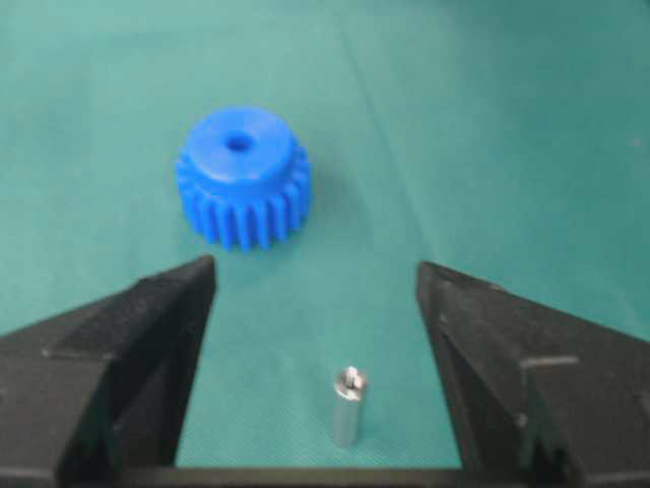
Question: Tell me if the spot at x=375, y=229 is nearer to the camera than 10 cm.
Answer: no

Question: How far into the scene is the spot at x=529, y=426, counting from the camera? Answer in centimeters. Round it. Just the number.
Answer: 10

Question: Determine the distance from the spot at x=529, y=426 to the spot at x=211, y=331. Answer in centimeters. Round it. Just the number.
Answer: 21

